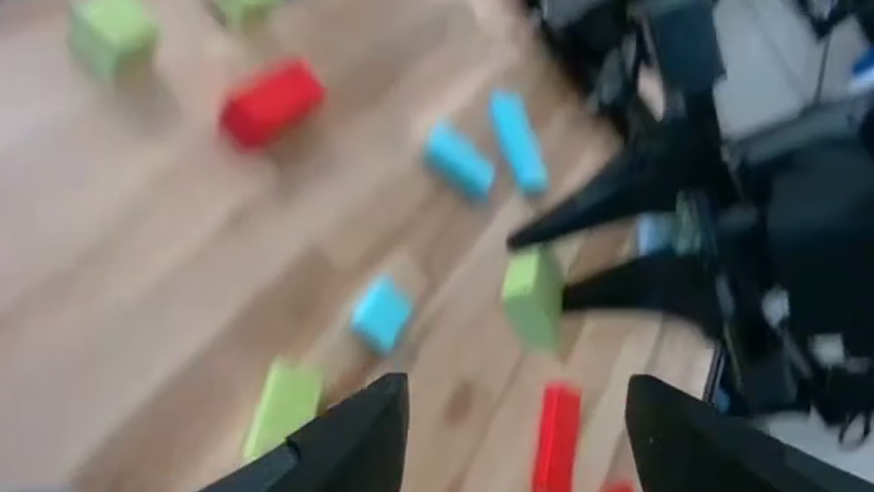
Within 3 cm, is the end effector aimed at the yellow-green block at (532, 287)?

yes

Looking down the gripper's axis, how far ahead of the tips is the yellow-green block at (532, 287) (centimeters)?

12 cm

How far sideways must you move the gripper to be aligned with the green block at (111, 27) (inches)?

left: 8 in

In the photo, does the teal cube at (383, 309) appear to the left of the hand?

yes

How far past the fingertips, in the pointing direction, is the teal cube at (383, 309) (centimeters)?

23 cm

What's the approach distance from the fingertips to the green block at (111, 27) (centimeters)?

21 cm

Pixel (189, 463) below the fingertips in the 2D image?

yes

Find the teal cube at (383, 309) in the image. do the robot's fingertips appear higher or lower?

lower

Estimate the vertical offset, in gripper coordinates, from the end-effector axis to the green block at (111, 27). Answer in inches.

up: 4 in

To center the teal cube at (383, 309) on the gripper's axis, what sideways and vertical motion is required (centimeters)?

left: 7 cm, then down: 7 cm

